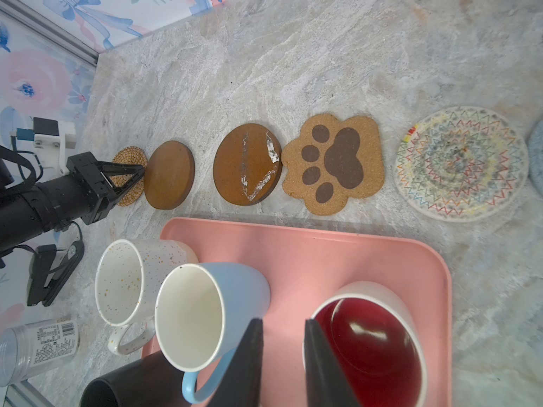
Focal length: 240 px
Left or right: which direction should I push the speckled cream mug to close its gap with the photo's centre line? right
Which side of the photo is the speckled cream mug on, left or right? left
